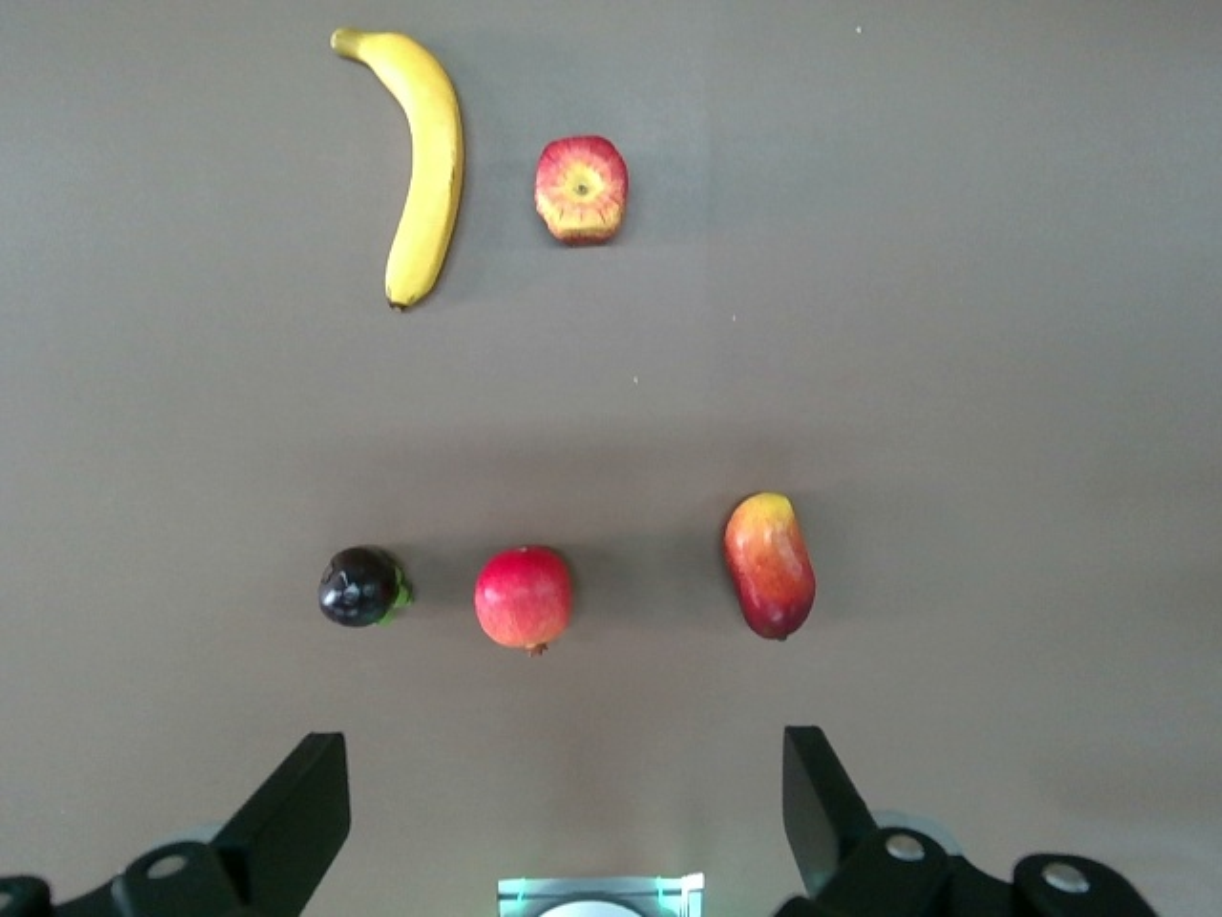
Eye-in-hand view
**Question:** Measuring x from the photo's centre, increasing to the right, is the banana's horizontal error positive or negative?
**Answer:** Negative.

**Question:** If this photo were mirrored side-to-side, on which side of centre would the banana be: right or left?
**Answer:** Right.

